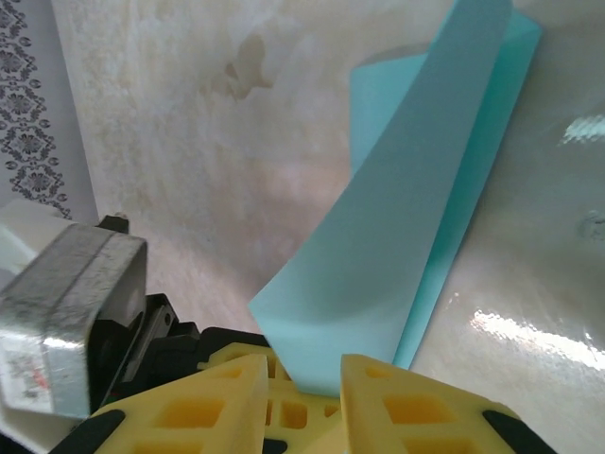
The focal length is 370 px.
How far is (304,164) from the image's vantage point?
165 millimetres

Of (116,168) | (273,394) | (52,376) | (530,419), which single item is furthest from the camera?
(116,168)

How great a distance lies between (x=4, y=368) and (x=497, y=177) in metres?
0.133

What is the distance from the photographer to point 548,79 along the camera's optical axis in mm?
88

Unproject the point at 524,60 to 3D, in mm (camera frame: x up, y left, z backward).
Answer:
(41, -54, -89)

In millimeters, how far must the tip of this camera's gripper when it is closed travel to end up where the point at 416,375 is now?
29

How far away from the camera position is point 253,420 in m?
0.073

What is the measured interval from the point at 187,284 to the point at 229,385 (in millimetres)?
265

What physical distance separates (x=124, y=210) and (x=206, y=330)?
0.348m

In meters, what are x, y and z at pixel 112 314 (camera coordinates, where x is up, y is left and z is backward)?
(-0.022, 0.050, -0.098)

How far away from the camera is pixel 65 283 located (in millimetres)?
92

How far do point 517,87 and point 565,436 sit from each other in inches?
3.75

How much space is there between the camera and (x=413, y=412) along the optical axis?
0.234 ft

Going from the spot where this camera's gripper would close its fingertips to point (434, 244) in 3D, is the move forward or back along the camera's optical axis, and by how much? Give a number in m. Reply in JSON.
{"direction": "forward", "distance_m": 0.025}

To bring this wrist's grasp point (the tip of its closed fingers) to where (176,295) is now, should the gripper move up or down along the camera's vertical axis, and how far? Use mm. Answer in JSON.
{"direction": "down", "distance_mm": 27}

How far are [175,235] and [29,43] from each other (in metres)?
0.464

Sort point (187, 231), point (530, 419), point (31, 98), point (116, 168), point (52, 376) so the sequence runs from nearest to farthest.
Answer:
1. point (52, 376)
2. point (530, 419)
3. point (187, 231)
4. point (116, 168)
5. point (31, 98)

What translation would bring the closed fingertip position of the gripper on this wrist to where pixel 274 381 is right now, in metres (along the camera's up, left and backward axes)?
(-0.024, 0.012, -0.052)

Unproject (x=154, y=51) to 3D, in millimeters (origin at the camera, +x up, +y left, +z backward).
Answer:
(133, 110, -274)

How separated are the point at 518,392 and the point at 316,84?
0.421 ft

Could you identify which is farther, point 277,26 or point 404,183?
point 277,26

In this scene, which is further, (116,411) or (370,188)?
(370,188)

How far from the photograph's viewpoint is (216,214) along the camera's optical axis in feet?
0.810

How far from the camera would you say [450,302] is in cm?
12.2

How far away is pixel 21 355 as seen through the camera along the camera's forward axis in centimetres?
8.2

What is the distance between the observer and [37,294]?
3.43 inches

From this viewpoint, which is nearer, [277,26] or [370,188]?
[370,188]
